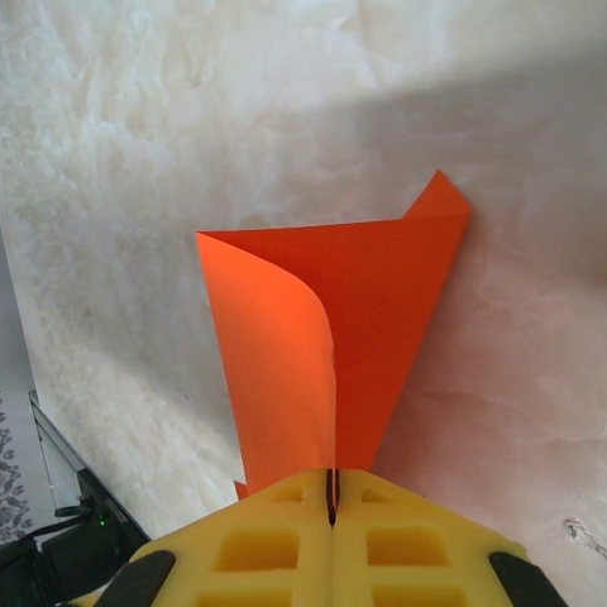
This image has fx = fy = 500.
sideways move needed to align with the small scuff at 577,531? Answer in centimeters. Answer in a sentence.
Measured left/right from the fingertips, the small scuff at 577,531 sits 6.8 centimeters right.
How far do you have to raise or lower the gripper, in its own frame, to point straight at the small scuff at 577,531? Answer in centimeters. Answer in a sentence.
In the end effector's frame, the vertical correction needed to align with the small scuff at 577,531 is 4.3 centimeters down.
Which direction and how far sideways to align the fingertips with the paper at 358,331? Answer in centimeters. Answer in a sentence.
The side-to-side move that centers the gripper on the paper at 358,331 is 0.7 centimeters right.
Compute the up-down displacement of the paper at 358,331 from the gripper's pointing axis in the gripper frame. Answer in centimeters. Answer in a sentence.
Viewed through the wrist-mounted camera, the paper at 358,331 is displaced vertically from the gripper's boresight by 0.9 centimeters up.
